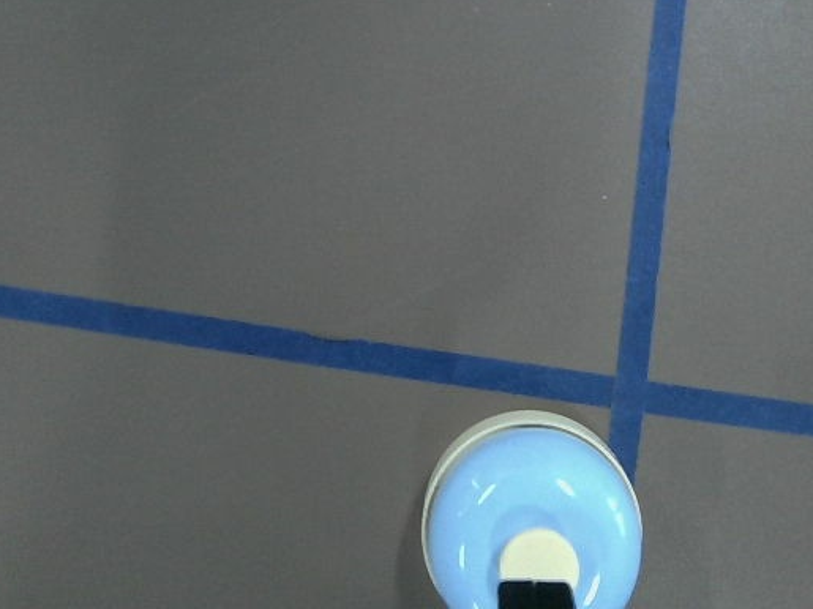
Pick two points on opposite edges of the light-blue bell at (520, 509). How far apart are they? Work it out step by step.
Physical size: about 5.9 cm
Edges: (423, 509), (640, 509)
Apparent size = 640 - 423 = 217 px
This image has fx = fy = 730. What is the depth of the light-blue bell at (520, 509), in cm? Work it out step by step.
Depth = focal length * physical size / apparent size = 730 * 5.9 / 217 = 19.8 cm
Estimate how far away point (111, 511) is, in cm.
22.4
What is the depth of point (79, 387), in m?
0.226
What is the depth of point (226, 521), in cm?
22.4
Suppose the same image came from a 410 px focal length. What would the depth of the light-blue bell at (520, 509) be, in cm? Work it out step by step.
Depth = focal length * physical size / apparent size = 410 * 5.9 / 217 = 11.1 cm
